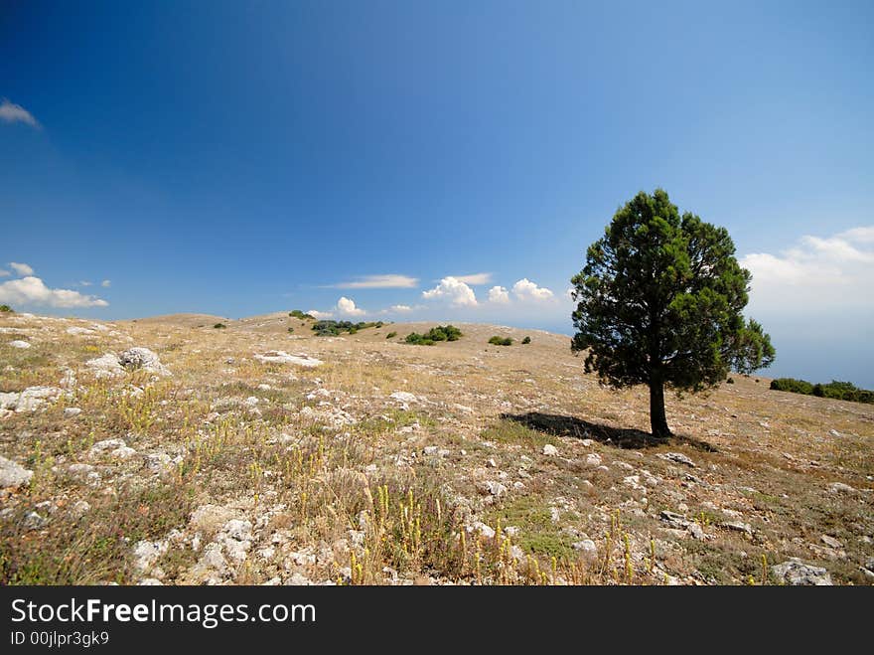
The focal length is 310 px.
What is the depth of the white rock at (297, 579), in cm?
391.4
